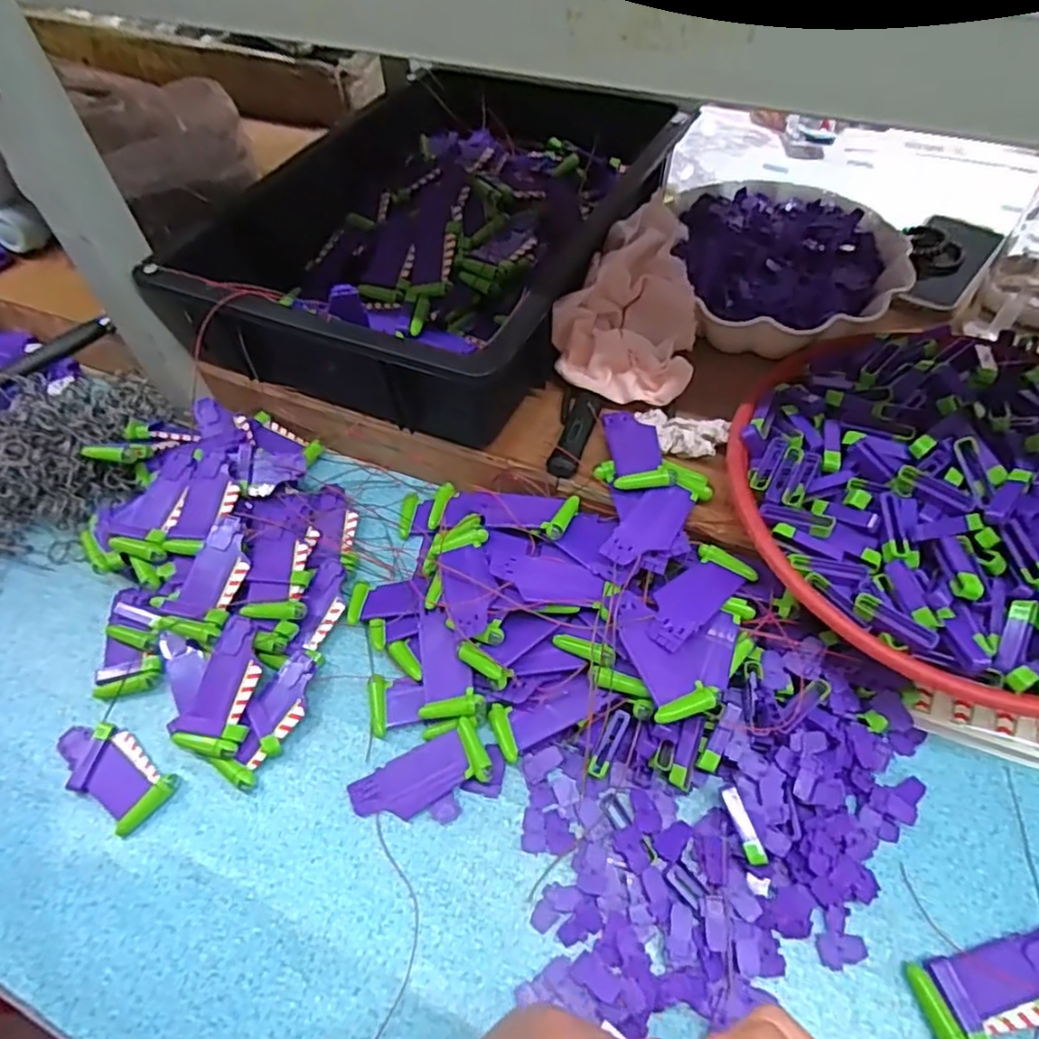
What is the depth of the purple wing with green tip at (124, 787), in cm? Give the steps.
Edges: (67, 730), (153, 815)
True size ≈ 8.0 cm
Size in pixels = √((153 - 67)² + (815 - 730)²) = 121 px
Focal length ≈ 630 px
Distance = focal length · true size / size in pixels = 630 · 8.0 / 121 = 41.7 cm
